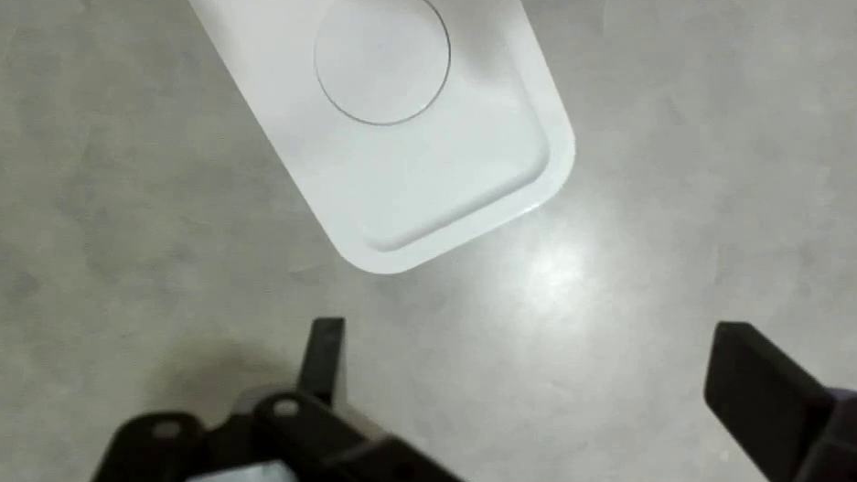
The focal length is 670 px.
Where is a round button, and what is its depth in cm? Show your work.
Location: (380, 50)
Edge pixels: (315, 54), (449, 54)
Size in pixels = 449 - 315 = 134 px
True size ≈ 7.9 cm
Depth = focal length * true size / size in pixels = 670 * 7.9 / 134 = 39.5 cm
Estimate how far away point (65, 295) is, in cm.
45.8
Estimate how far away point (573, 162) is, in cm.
42.8
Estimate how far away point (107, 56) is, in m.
0.404
